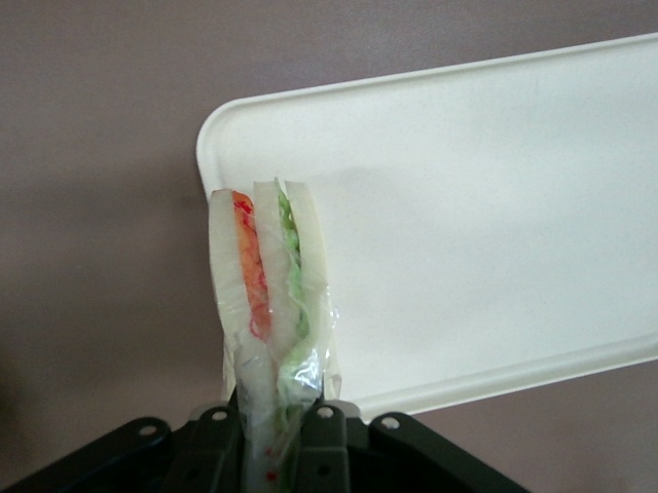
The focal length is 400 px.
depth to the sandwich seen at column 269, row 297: 13 cm
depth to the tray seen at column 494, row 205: 30 cm
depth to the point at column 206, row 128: 26 cm
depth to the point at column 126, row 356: 30 cm
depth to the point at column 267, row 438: 11 cm
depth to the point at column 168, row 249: 28 cm
